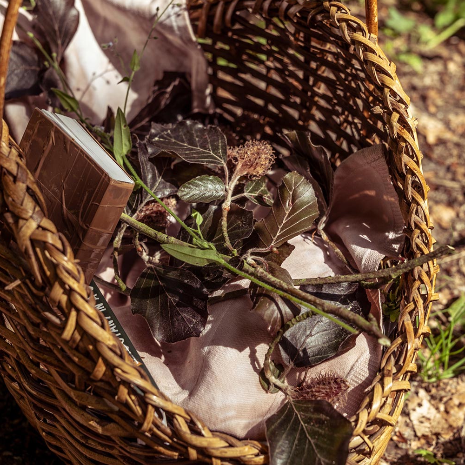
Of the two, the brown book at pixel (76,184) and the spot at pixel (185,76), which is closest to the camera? brown book at pixel (76,184)
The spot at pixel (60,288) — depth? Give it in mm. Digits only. 467
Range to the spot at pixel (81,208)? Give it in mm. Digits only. 543
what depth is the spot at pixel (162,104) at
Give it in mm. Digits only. 698
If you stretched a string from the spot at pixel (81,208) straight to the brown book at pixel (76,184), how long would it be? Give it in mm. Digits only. 15
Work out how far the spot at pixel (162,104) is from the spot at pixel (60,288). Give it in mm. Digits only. 261
